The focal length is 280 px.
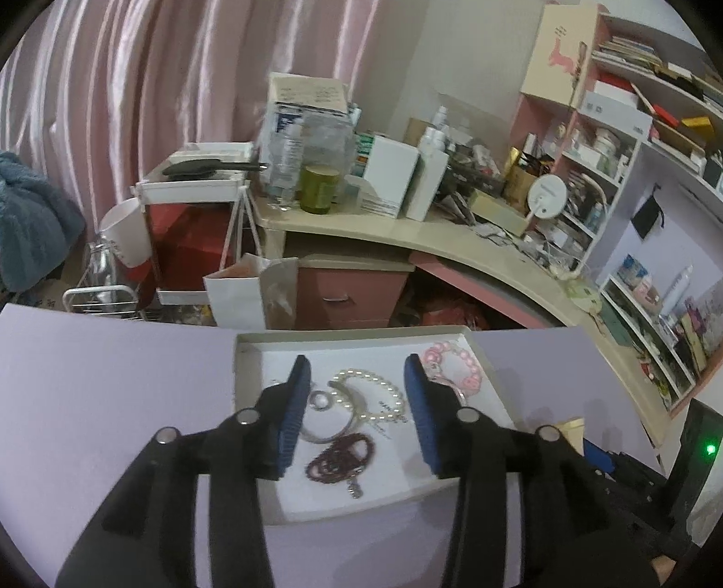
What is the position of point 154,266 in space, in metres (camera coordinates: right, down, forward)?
(-0.435, -0.057, 0.475)

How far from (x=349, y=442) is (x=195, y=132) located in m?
0.867

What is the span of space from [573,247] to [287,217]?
94.8cm

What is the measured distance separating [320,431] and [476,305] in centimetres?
87.1

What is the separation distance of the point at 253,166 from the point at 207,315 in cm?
46.2

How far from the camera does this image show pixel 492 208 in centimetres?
83.2

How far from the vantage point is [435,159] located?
2.055ft

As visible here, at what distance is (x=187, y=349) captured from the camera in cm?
26.1

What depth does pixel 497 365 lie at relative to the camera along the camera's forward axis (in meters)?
0.367

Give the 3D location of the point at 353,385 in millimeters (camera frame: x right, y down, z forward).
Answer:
(-9, 96, 289)

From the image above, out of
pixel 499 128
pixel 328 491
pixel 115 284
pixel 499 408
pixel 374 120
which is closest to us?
pixel 328 491

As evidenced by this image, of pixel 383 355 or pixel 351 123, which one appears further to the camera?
pixel 351 123

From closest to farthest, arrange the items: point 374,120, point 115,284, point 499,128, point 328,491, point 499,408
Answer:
point 328,491, point 499,408, point 115,284, point 374,120, point 499,128

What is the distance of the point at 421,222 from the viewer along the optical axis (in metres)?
0.738

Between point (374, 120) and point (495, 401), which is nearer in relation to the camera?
point (495, 401)

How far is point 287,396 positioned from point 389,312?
2.480ft

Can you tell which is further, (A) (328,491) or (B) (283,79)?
(B) (283,79)

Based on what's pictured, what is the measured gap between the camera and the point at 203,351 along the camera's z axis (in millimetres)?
265

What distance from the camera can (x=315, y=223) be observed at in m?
0.568

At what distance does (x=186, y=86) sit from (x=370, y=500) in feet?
3.230

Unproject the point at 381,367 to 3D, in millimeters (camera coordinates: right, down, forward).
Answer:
(23, 84, 314)

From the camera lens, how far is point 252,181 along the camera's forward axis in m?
0.567

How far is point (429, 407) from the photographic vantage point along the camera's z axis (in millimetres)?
83
